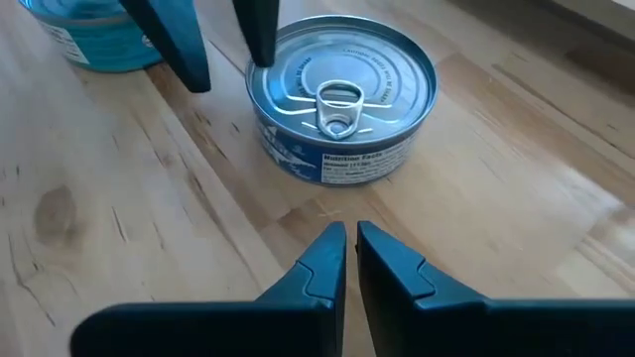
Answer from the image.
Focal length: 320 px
how far to strafe and how far to raise or lower to aim at the blue-sided tin located at (344, 93) Answer: left: 0.1 inches / up: 1.6 inches
What is the projected distance from the fingertips to the blue-sided tin located at (344, 93) along the approach direction? Answer: 1.8 inches
